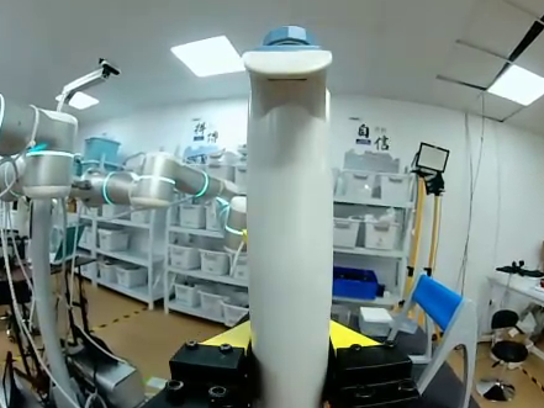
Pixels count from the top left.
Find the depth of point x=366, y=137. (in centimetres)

I'd say 264.2 cm.

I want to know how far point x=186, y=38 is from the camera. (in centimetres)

193.1 cm from the camera.

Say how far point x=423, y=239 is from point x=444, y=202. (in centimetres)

Around 48.4 cm, point to point.

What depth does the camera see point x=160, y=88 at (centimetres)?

Close to 290.5 cm.

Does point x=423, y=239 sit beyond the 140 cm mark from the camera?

yes

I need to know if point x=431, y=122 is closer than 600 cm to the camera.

yes

